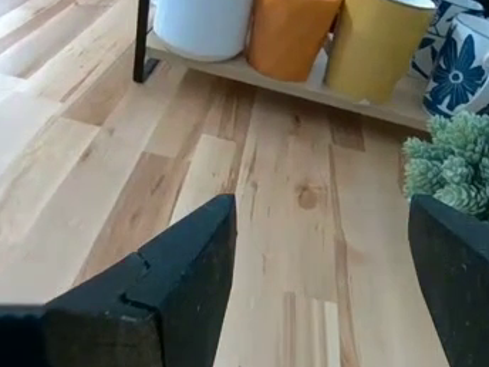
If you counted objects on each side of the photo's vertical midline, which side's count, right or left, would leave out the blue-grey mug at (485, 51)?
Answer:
left
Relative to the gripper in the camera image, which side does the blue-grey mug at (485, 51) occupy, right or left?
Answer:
right
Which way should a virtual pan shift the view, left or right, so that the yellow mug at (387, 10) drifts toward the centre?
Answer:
right
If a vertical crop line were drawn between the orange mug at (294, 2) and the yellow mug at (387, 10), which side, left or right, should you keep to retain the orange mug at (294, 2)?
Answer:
left
